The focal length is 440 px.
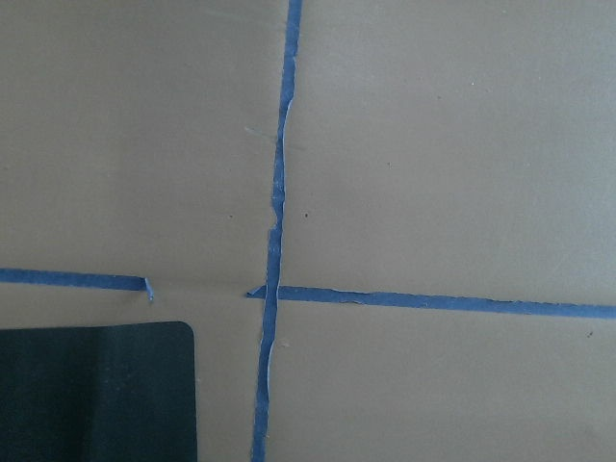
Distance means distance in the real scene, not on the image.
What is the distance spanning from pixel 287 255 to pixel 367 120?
117 mm

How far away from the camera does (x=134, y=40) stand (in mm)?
326

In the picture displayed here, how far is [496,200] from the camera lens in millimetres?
338

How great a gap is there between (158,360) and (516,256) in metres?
0.272

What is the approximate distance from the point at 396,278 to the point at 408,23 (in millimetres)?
196

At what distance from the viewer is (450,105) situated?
13.40 inches

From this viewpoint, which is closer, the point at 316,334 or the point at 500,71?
the point at 316,334

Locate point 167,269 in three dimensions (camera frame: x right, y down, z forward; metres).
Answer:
(-0.100, 0.029, 0.316)

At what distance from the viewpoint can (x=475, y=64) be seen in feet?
1.131

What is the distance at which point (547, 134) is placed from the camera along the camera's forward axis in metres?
0.345

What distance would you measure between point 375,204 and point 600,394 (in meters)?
0.222

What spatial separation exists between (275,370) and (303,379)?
0.021 meters

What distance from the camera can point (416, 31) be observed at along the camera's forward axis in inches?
13.52

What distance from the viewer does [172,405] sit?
1.009ft

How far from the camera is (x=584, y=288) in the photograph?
0.338 meters

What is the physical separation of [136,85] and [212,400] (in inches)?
9.15

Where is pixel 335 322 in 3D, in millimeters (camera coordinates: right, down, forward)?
(19, 67, 321)

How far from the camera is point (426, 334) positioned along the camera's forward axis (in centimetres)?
32.6

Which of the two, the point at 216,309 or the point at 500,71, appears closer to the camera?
the point at 216,309

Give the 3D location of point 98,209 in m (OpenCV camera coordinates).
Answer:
(-0.149, -0.014, 0.315)

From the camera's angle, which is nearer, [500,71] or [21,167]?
[21,167]
